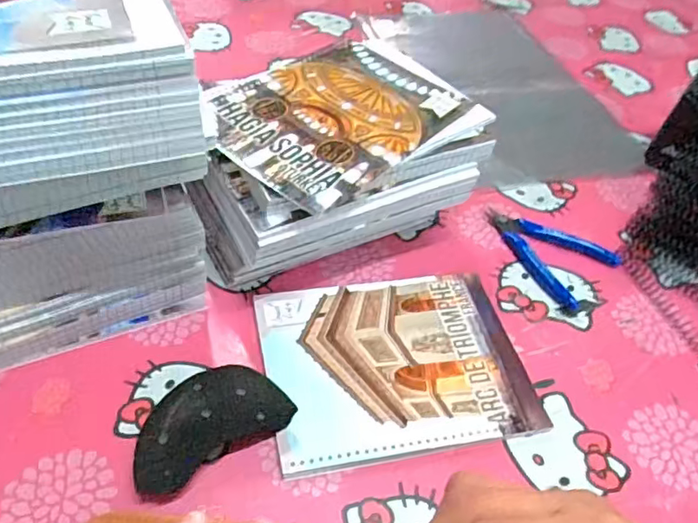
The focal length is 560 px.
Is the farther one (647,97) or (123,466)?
(647,97)

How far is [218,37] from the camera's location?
73.9cm

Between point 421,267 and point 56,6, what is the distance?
13.51 inches

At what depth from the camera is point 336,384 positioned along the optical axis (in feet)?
1.349

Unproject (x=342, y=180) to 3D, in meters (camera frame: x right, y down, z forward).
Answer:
(-0.005, -0.057, 0.395)

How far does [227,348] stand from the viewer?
16.72 inches

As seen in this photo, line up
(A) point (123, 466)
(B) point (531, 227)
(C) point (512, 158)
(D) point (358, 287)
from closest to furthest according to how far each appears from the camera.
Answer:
(A) point (123, 466) < (D) point (358, 287) < (B) point (531, 227) < (C) point (512, 158)

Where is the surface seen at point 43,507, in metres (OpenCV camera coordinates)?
(-0.191, 0.154, 0.335)

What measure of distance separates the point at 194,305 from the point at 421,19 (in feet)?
1.979

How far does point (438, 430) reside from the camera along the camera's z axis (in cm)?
40.0

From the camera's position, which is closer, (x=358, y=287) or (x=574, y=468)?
(x=574, y=468)

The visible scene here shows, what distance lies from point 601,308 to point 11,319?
1.539ft

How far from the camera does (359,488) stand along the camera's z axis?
1.216 ft

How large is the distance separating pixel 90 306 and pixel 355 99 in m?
0.265

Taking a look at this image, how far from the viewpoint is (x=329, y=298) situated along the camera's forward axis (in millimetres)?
463

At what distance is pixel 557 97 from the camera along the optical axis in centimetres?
71.9

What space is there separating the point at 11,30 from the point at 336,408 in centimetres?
30.2

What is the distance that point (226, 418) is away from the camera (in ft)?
1.184

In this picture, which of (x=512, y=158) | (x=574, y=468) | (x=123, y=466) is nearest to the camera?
(x=123, y=466)

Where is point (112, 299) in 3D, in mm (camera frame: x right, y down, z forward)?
(-175, 28, 401)

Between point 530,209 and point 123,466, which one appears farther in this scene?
point 530,209

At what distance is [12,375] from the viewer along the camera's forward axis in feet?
1.270

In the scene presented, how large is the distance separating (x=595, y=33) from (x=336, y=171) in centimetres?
67.3
